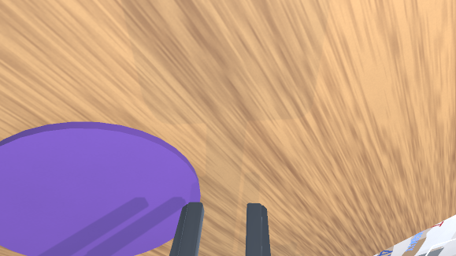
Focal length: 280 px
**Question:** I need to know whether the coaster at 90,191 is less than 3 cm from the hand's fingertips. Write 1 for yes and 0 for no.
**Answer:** 0

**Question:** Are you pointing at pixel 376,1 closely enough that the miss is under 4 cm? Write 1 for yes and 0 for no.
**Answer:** 0

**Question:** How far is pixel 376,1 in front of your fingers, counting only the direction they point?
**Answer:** The approach depth from the fingertips to pixel 376,1 is about 4.8 cm.

